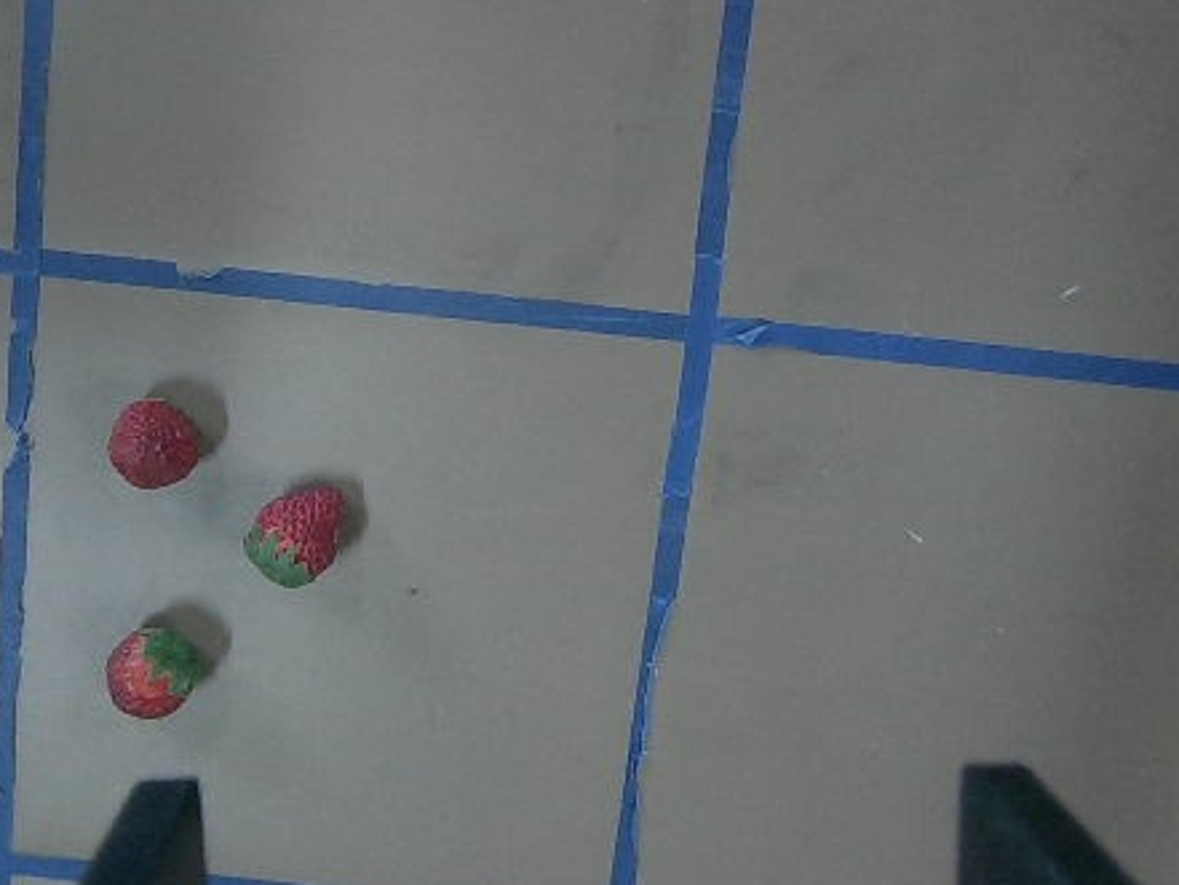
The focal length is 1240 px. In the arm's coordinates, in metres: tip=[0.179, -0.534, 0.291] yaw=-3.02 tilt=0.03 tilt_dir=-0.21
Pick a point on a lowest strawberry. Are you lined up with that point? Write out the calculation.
Lowest strawberry: at (159, 667)
Spot straight below the gripper: (546, 439)
Error right in the image ≈ -0.139 m
Error up in the image ≈ -0.077 m
Image right, in the arm's axes = (cos(yaw), sin(yaw)) = (cos(-3.02), sin(-3.02)) = (-0.993, -0.121)
Image up, in the arm's axes = (-sin(yaw), cos(yaw)) = (0.121, -0.993)
Move = error right * image right + error up * image up = -0.139 * (-0.993, -0.121) + (-0.077) * (0.121, -0.993) = (0.129, 0.093) m
Goal = tip + move = (0.179, -0.534) + (0.129, 0.093) = (0.308, -0.441) m
Distance to move = sqrt(0.129^2 + 0.093^2) = 0.159 m
Lined up (within 0.02 m)? 0.159 >= 0.02, so no
